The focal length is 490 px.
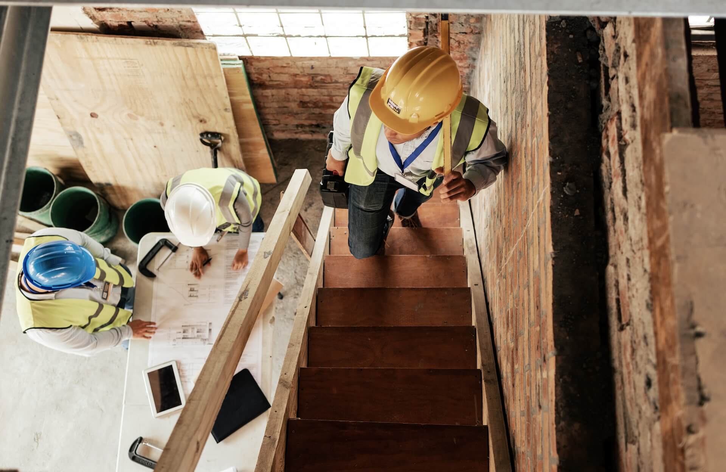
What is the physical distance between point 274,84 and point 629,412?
438cm

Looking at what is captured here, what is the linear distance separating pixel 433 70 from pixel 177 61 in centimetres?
292

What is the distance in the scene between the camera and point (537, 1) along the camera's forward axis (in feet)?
3.53

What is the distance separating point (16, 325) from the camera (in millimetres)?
5062

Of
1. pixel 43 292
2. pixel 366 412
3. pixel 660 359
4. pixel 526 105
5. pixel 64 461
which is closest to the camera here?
pixel 660 359

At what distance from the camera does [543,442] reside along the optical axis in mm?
1839

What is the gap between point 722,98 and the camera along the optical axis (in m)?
1.44

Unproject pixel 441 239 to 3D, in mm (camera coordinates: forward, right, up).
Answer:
(4191, 674, -34)

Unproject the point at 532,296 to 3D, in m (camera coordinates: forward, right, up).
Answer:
(2.05, 0.71, -0.26)

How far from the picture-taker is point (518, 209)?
235 centimetres

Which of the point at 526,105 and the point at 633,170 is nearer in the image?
the point at 633,170

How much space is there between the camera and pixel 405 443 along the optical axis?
2721 mm

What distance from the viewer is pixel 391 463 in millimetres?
2699

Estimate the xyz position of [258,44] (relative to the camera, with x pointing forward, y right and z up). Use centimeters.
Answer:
(446, -96, 176)

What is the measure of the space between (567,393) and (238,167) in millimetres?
4298

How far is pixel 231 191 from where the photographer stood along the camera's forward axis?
153 inches

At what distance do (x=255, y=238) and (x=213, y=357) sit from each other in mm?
2145

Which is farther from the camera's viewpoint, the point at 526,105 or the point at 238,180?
the point at 238,180

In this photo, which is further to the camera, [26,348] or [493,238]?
[26,348]

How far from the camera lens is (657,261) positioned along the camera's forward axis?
49.6 inches

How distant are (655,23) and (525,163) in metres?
0.97

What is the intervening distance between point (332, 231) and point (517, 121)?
2.26 metres

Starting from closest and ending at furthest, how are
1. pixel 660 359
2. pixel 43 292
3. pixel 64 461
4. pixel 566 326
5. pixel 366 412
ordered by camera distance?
pixel 660 359 → pixel 566 326 → pixel 366 412 → pixel 43 292 → pixel 64 461
